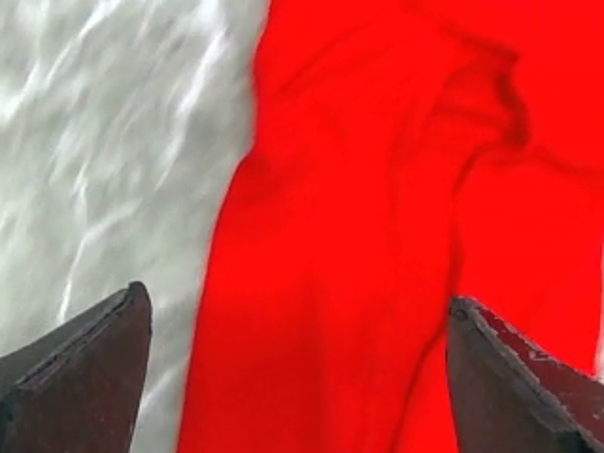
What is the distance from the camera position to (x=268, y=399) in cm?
35.2

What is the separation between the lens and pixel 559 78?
16.98 inches

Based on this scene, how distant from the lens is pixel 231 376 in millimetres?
347

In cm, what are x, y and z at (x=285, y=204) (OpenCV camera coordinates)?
(-0.8, -1.1, 36.1)

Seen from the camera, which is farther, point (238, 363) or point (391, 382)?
point (391, 382)

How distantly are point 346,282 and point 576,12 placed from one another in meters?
0.226

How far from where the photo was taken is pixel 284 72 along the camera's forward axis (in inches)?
14.39

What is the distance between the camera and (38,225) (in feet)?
1.063

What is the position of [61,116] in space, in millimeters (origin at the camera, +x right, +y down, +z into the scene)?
(-107, -49, 331)

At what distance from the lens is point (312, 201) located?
0.366 metres

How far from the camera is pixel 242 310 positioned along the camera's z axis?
0.352 m

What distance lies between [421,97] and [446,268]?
0.304 ft

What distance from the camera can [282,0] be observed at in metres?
0.372

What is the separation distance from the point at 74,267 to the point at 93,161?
0.048m

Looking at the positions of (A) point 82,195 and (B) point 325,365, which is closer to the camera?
(A) point 82,195

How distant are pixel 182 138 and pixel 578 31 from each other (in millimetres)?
253

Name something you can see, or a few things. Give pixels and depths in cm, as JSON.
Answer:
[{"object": "t-shirt", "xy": [442, 142], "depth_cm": 40.0}]

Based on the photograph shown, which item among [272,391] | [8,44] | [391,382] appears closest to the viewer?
[8,44]
